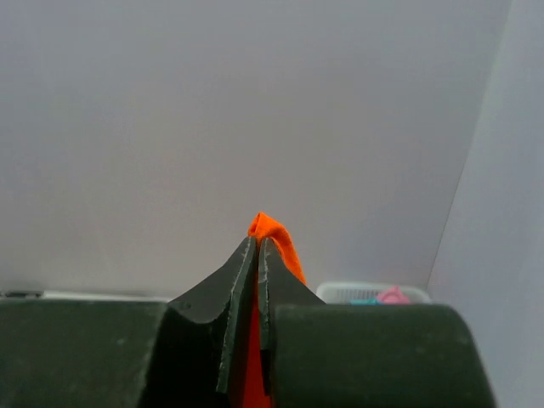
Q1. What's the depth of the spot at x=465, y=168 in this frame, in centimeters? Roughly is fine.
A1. Estimated at 63 centimeters.

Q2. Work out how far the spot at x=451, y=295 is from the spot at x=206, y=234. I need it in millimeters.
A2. Roughly 547 millimeters in a straight line.

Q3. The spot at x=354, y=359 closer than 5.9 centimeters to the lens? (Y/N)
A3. Y

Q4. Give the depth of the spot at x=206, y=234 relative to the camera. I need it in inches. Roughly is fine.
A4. 31 inches.

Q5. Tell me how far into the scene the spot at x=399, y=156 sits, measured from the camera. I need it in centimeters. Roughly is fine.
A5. 64 centimeters from the camera.

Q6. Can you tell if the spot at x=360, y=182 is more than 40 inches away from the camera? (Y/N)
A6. N

